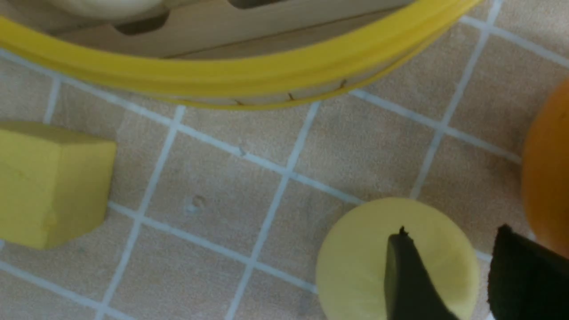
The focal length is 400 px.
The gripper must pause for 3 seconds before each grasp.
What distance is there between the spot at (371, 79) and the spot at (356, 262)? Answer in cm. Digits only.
6.5

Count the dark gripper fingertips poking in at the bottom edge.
There are two dark gripper fingertips.

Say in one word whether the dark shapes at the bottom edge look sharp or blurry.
Blurry

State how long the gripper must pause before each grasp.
3 seconds

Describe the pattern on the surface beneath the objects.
It has a grid of pale lines, like tiles, over a mottled grey-brown background.

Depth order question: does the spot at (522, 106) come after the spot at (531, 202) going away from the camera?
yes

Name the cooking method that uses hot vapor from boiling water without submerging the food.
Steaming

